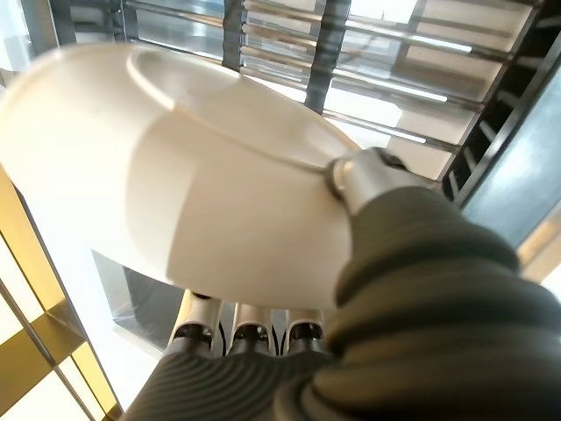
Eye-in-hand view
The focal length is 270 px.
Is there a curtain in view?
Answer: No, there isn't.
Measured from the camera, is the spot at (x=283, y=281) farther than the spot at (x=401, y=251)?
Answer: Yes.
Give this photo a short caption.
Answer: Gripper holding a white dish near a metal rack
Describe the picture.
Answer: A robotic gripper with dark ribbed fingers holds a white, plate-like dish in front of a metal rack with horizontal bars.
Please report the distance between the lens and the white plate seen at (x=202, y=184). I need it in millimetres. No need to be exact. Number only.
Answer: 81
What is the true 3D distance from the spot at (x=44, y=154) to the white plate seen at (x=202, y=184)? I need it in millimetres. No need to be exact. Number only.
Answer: 48
